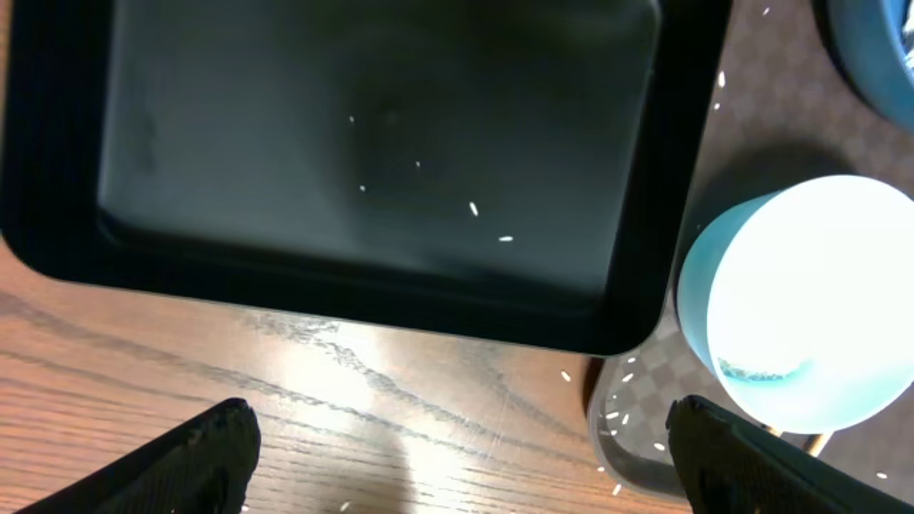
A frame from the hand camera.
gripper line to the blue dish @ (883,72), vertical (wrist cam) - up by 56 millimetres
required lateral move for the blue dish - right
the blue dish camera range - 207 millimetres
